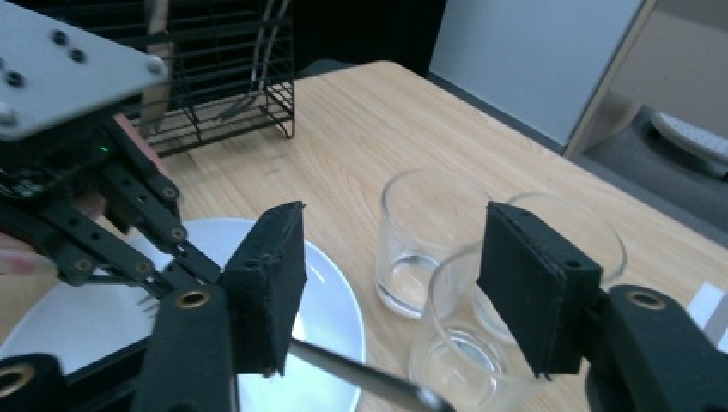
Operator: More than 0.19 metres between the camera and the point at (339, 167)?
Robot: Yes
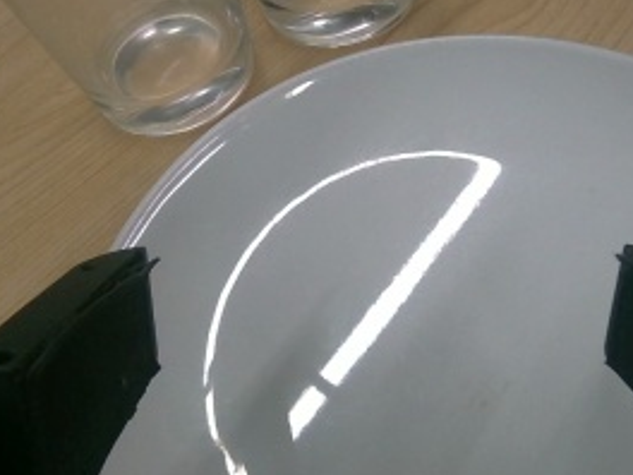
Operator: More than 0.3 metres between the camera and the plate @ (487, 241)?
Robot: No
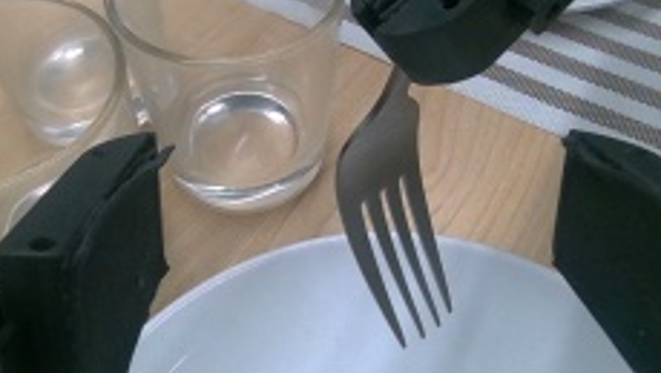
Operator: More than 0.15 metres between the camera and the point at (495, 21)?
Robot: No
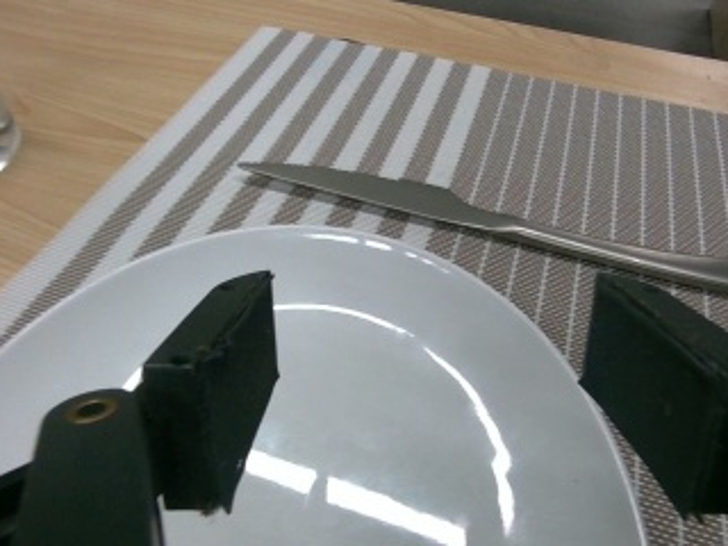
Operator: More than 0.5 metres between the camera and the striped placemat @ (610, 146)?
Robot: No
